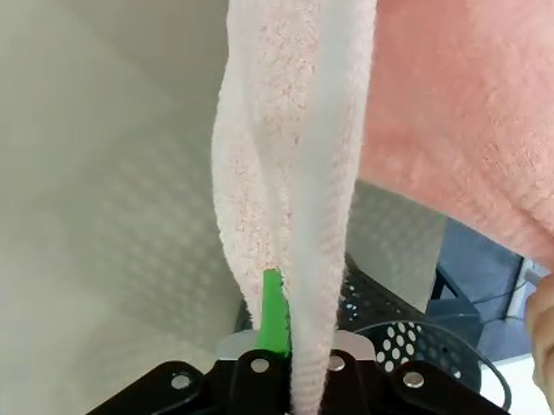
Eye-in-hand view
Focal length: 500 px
In this picture, how far from the camera is the spot at pixel (x=19, y=260) in millimetres? 503
In this picture, how far from the camera is the spot at pixel (x=187, y=19) in millimetres? 467
In this picture, how far from the camera is the spot at pixel (x=26, y=195) in millimetres? 482
In this picture, how far from the camera is the spot at pixel (x=396, y=203) in millimetres? 612
